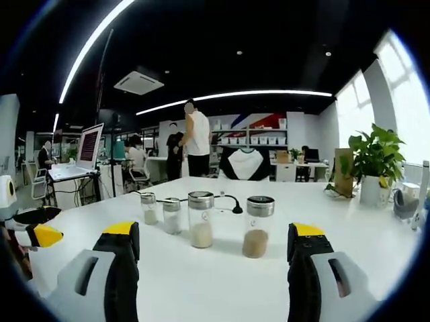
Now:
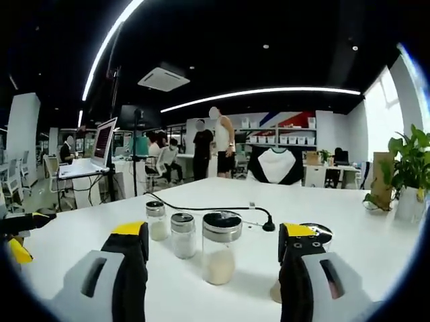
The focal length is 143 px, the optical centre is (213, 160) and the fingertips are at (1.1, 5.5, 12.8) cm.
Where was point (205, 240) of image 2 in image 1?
[190, 215]
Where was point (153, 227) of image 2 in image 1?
[146, 214]
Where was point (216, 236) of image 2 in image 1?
[198, 212]
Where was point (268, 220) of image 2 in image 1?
[236, 205]
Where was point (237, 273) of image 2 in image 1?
[215, 240]
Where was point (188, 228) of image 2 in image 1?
[176, 207]
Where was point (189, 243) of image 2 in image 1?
[176, 221]
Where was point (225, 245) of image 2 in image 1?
[205, 219]
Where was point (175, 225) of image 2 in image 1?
[166, 206]
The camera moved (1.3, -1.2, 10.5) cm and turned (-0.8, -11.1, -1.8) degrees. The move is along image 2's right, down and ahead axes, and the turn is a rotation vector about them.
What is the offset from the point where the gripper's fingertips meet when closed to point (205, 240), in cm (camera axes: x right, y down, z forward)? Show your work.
Match in image 1: (190, 215)
Lens distortion: too large to triangulate
Depth by eye ~ 16.5 cm
Right of the camera ~ -1.0 cm
Down from the camera ~ 10.4 cm
From the fingertips = (right, down, depth) - fingertips = (-1.0, 10.4, 16.5) - (1.1, 5.5, 12.8) = (-2.1, 4.9, 3.7) cm
Would closing now pinch that exact spot? no
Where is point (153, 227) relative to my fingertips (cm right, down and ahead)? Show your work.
Match in image 1: (146, 214)
Lens distortion: too large to triangulate
Depth by eye ~ 27.4 cm
Right of the camera ~ -13.5 cm
Down from the camera ~ 15.1 cm
From the fingertips = (right, down, depth) - fingertips = (-13.5, 15.1, 27.4) - (1.1, 5.5, 12.8) = (-14.6, 9.6, 14.6) cm
Would closing now pinch that exact spot? no
